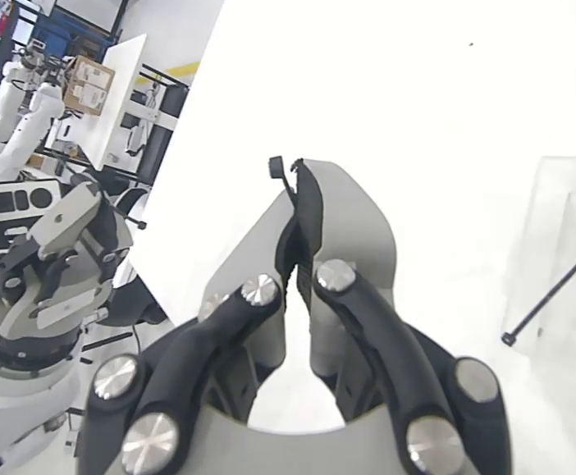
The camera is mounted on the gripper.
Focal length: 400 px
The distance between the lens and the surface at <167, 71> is 291.3cm.
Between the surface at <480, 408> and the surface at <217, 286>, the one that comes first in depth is the surface at <480, 408>.
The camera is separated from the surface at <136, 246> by 68.9cm.
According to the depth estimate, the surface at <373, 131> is 31.0cm from the camera.
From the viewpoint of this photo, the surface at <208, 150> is 54.5cm away.
